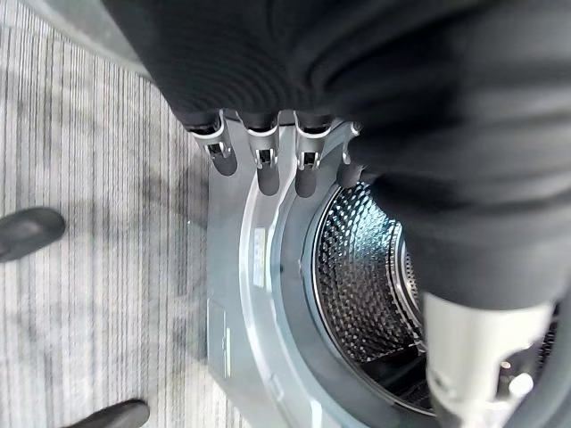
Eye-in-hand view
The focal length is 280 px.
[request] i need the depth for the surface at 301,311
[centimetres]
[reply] About 39.3 centimetres.
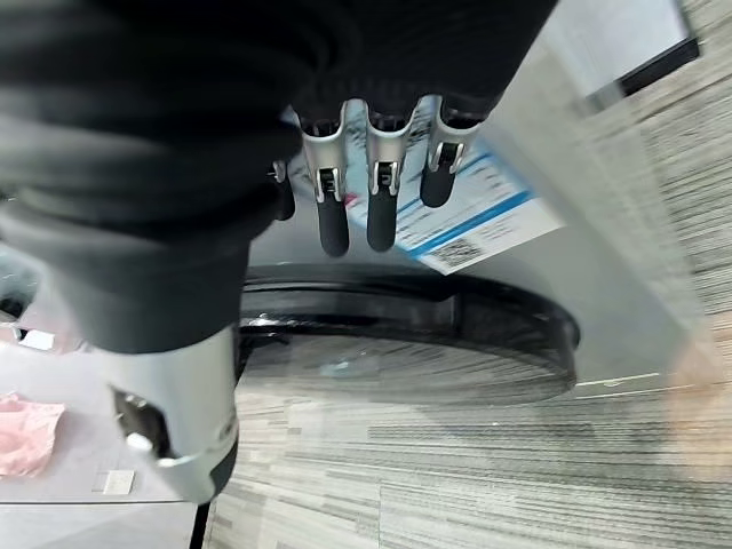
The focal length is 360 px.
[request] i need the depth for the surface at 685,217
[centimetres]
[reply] About 50.3 centimetres.
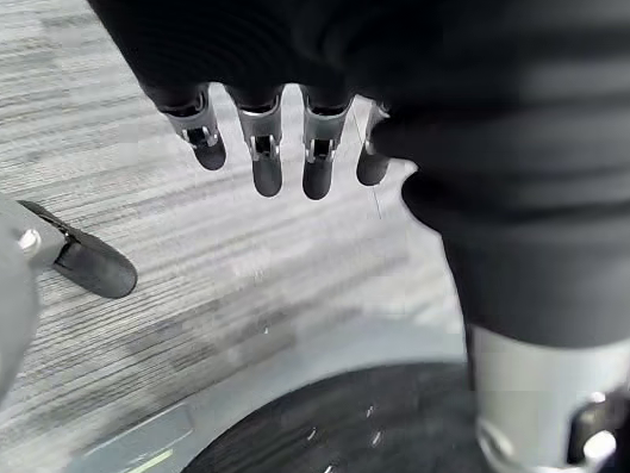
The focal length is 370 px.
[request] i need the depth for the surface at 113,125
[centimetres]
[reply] About 50.5 centimetres.
